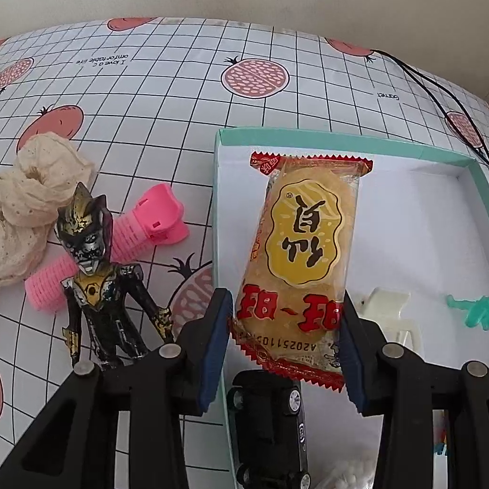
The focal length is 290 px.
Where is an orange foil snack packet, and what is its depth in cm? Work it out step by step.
Pixel: (288, 310)
Opposite edges: (249, 261), (346, 273)
Span in pixels = √((346 - 249)² + (273 - 261)²) = 98 px
Actual span ≈ 3.7 cm
Depth = focal length · actual span / span in pixels = 290 · 3.7 / 98 = 10.9 cm
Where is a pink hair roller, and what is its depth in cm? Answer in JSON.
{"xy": [154, 222], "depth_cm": 14.6}
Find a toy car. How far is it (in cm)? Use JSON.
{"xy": [264, 404], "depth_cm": 11.5}
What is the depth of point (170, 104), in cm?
22.2
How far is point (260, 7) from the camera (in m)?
0.338
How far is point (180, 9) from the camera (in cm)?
33.3
